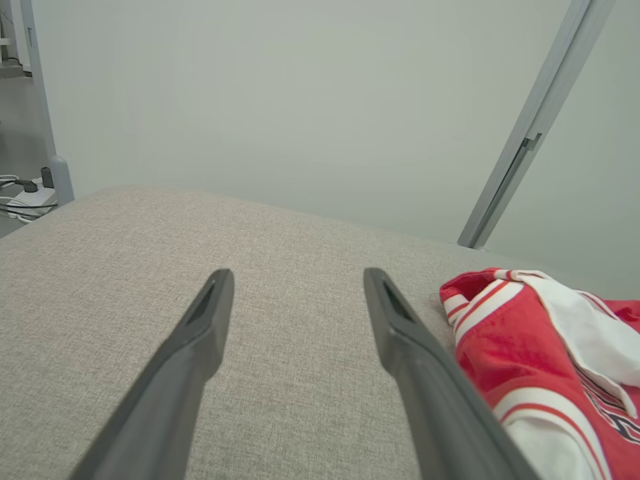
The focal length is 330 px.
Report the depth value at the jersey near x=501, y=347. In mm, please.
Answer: Around 209 millimeters.
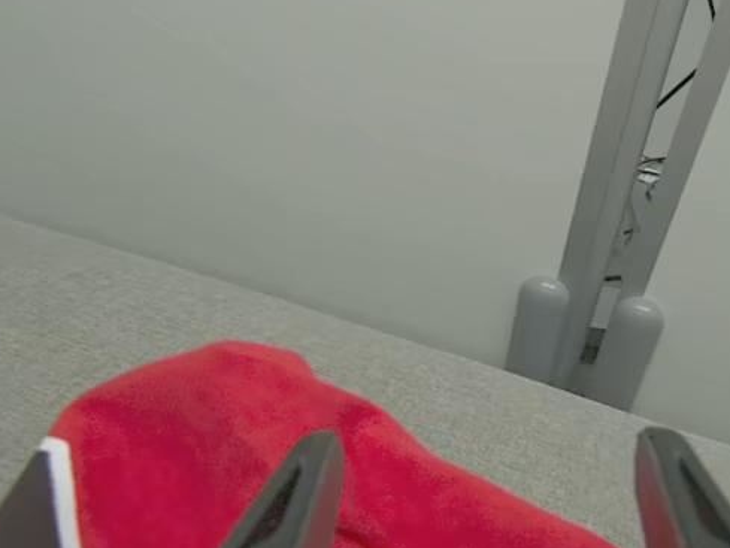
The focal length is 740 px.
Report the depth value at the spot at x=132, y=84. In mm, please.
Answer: Around 664 millimeters.
